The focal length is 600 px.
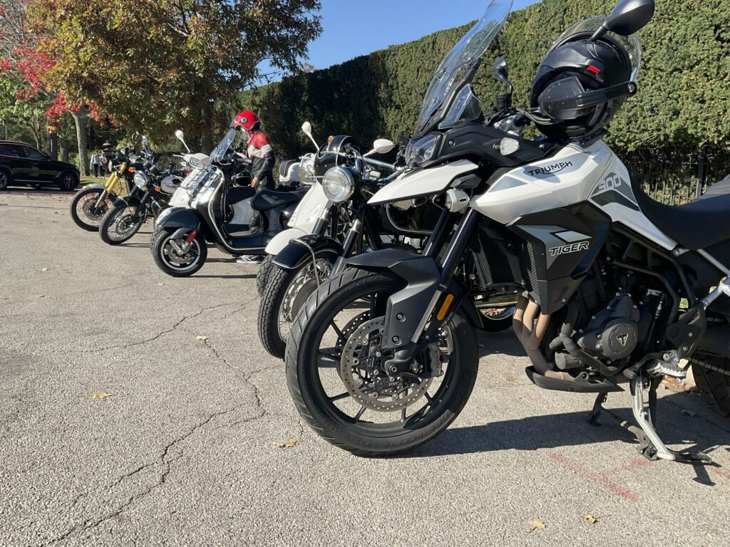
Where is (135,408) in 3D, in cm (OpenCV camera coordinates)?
(-123, 72, 323)

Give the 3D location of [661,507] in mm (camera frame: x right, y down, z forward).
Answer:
(1242, 982, 2527)

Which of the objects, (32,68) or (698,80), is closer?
(698,80)

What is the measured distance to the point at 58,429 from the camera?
294 cm

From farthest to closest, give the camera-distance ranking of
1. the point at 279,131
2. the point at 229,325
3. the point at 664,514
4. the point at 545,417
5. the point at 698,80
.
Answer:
the point at 279,131
the point at 698,80
the point at 229,325
the point at 545,417
the point at 664,514

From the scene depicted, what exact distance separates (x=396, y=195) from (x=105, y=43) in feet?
42.2

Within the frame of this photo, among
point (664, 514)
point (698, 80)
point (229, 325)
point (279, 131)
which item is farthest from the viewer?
point (279, 131)

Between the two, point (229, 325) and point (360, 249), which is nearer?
point (360, 249)

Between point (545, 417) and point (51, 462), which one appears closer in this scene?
point (51, 462)

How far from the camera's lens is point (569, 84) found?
264 centimetres

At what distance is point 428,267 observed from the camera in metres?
2.60

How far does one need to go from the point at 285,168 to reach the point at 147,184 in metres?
3.10

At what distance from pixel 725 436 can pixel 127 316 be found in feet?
14.2

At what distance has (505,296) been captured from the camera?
4.18 meters

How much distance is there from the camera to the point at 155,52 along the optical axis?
1345cm

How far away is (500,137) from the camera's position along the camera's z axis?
102 inches

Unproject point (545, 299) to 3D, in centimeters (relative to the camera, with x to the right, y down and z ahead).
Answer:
(80, 12, 267)

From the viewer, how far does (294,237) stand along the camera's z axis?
4293mm

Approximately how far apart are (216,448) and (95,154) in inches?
1269

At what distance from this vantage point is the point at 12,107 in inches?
1211

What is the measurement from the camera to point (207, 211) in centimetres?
682

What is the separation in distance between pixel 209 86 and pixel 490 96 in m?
7.22

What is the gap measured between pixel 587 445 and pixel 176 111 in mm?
13466
